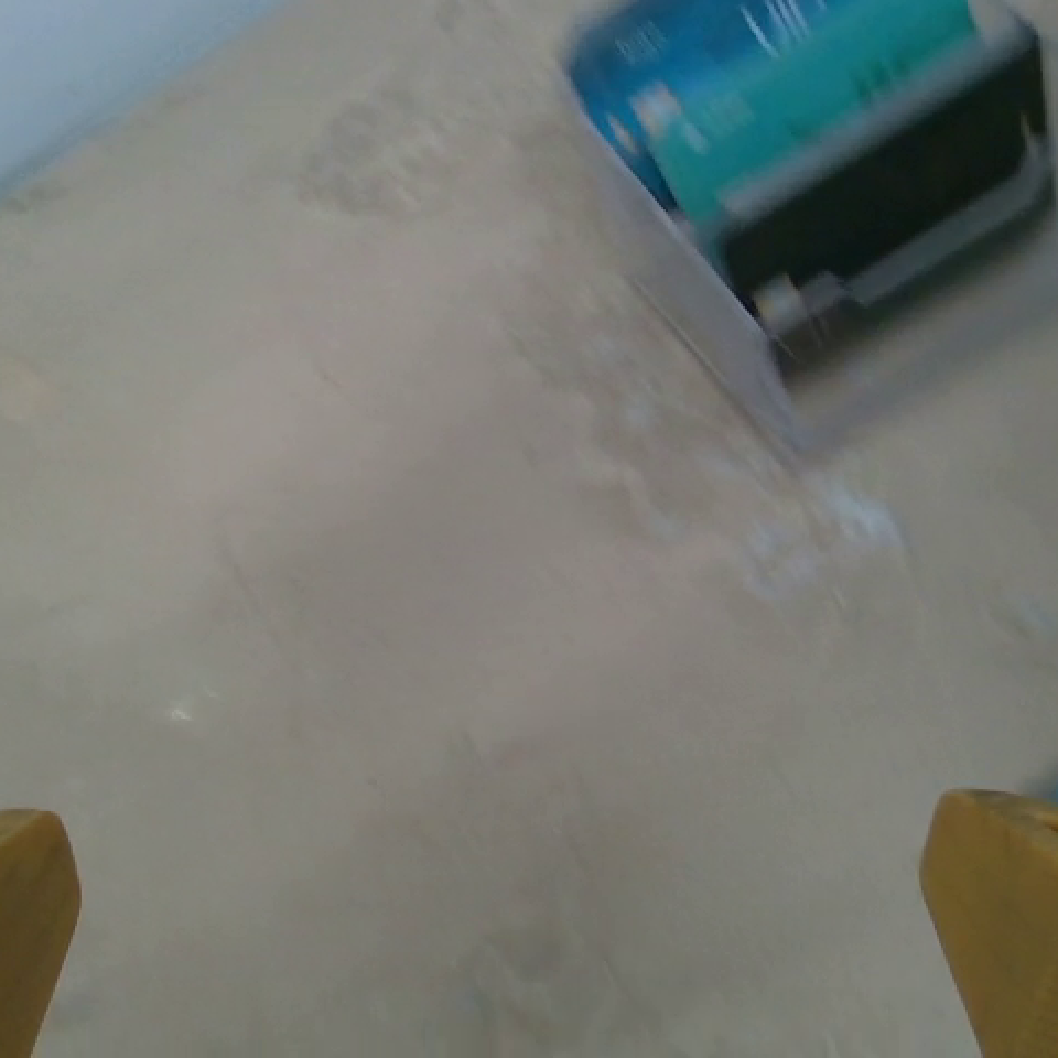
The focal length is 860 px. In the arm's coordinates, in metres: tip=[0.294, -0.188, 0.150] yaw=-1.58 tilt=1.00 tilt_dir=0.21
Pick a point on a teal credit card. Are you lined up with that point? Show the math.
Teal credit card: at (743, 120)
Where the gripper would land if it went straight down: (663, 925)
Offset right in the picture: about 0.048 m
Offset up in the picture: about 0.190 m
Picture right, in the arm's axes = (cos(yaw), sin(yaw)) = (cos(-1.58), sin(-1.58)) = (-0.009, -1.000)
Picture up, in the arm's axes = (-sin(yaw), cos(yaw)) = (1.000, -0.009)
Move = offset right * picture right + offset up * picture up = 0.048 * (-0.009, -1.000) + 0.190 * (1.000, -0.009) = (0.190, -0.050) m
Goal = tip + move = (0.294, -0.188) + (0.190, -0.050) = (0.484, -0.238) m
Distance to move = sqrt(0.190^2 + (-0.050)^2) = 0.196 m
Lined up (within 0.02 m)? 0.196 >= 0.02, so no
